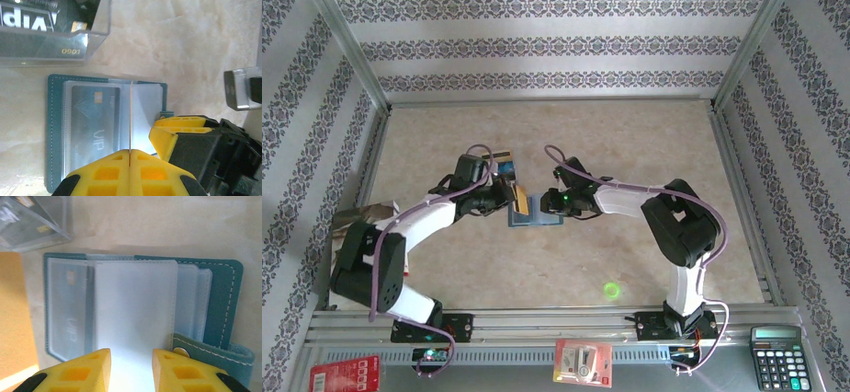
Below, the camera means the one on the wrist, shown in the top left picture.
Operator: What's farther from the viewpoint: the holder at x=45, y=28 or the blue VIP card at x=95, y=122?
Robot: blue VIP card
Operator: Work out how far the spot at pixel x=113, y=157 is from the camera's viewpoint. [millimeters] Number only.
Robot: 80
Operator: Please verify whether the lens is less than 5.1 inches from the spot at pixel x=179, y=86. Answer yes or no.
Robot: No.
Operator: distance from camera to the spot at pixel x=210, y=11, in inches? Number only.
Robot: 12.4
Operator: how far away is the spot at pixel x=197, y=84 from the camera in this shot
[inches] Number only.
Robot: 11.9
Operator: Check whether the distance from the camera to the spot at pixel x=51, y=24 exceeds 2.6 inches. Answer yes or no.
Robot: Yes.
